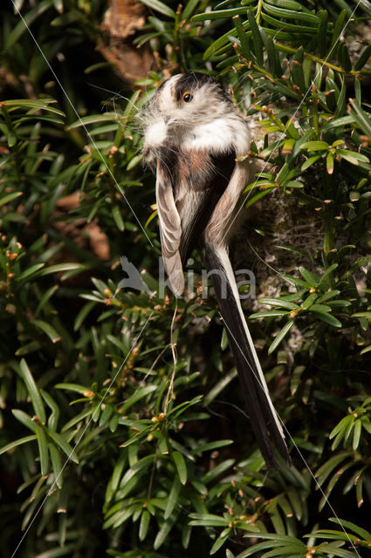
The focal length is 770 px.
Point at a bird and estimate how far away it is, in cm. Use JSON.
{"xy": [209, 215], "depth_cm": 26.1}
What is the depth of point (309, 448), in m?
0.263
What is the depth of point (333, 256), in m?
0.249
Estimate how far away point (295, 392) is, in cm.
26.8
